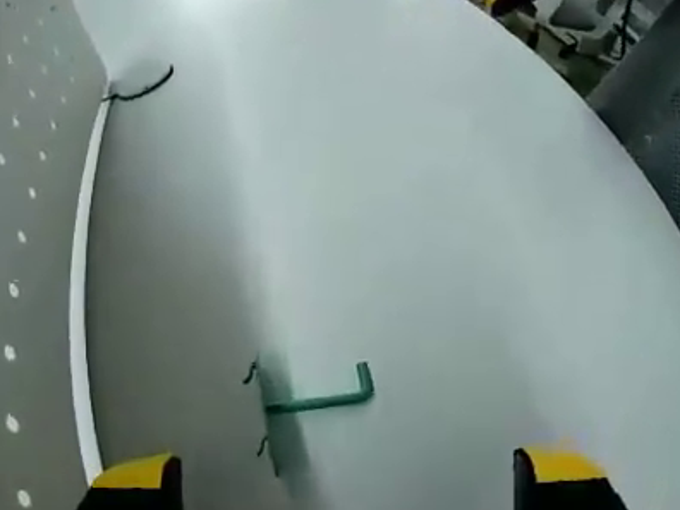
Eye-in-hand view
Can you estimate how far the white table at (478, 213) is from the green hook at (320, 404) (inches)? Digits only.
4.5
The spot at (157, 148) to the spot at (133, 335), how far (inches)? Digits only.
4.6
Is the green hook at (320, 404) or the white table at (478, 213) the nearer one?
green hook
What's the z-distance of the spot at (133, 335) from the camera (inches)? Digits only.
5.5
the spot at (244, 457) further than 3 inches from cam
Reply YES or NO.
YES
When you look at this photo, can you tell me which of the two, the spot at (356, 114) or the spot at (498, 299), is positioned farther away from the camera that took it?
spot at (356, 114)
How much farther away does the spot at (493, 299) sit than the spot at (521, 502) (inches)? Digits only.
2.8
